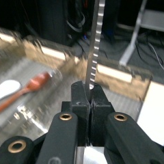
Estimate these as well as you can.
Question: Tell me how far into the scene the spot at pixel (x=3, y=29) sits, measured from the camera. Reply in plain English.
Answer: The distance from the camera to the spot at pixel (x=3, y=29) is 0.44 meters.

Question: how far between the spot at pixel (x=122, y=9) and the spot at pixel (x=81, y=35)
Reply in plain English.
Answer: A string stretched from the spot at pixel (x=122, y=9) to the spot at pixel (x=81, y=35) would measure 0.61 meters.

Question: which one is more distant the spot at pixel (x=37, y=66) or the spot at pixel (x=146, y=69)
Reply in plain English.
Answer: Of the spot at pixel (x=37, y=66) and the spot at pixel (x=146, y=69), the one sitting further away is the spot at pixel (x=146, y=69).

